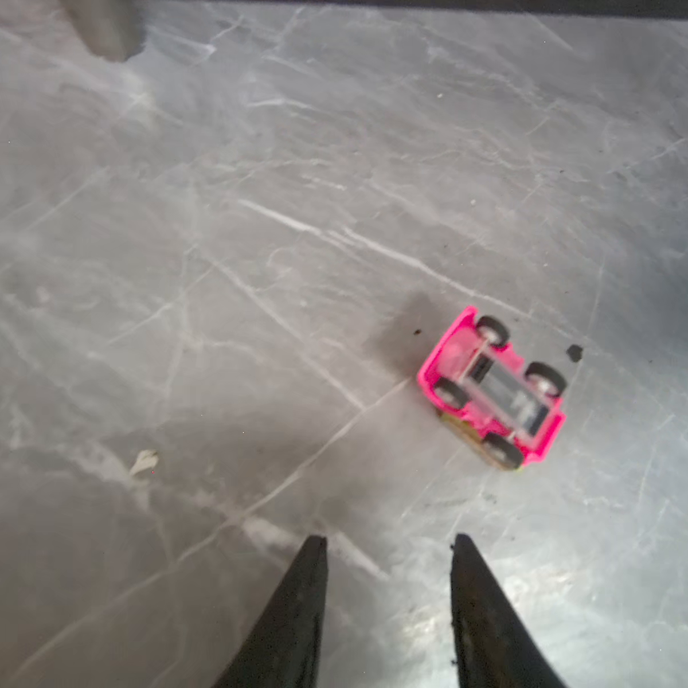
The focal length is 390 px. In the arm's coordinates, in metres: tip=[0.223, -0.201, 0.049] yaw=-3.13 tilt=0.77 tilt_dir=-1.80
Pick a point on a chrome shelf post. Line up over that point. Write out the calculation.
Chrome shelf post: pixel (105, 29)
Where the gripper would land: (360, 530)
Gap right in the image ≈ -0.098 m
Gap up in the image ≈ 0.162 m
Image right, in the arm's axes = (cos(yaw), sin(yaw)) = (cos(-3.13), sin(-3.13)) = (-1.000, -0.012)
Image up, in the arm's axes = (-sin(yaw), cos(yaw)) = (0.012, -1.000)
Move = gap right · image right + gap up · image up = -0.098 · (-1.000, -0.012) + 0.162 · (0.012, -1.000) = (0.100, -0.161) m
New position = tip + move = (0.223, -0.201) + (0.100, -0.161) = (0.323, -0.362) m
Length of the move = √(0.100² + (-0.161)²) = 0.190 m
Lined up before the move (within 0.02 m)? 0.190 ≥ 0.02, so no
